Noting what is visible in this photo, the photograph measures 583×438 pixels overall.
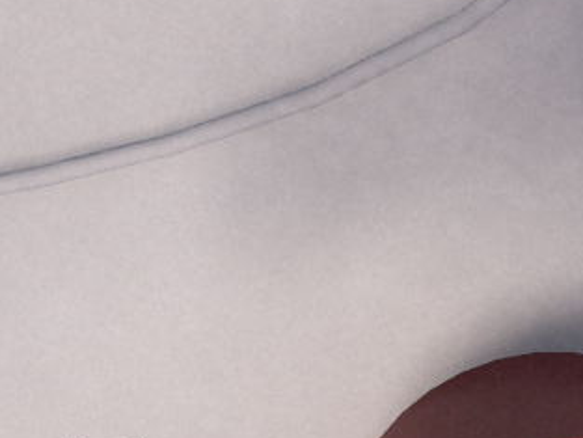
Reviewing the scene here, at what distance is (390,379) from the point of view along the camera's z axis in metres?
0.203

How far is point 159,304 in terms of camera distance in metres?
0.204

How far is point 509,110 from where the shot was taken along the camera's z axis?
18.9 centimetres

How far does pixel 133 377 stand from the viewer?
20.8 centimetres

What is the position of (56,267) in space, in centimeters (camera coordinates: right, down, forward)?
(-5.9, 1.2, 20.4)

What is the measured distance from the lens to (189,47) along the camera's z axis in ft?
0.629

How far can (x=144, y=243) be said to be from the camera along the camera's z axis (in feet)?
0.661

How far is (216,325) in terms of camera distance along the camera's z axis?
0.670 ft

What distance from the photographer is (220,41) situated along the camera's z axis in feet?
0.626

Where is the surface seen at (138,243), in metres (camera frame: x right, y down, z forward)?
(-0.038, 0.006, 0.202)

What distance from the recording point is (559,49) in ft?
0.607
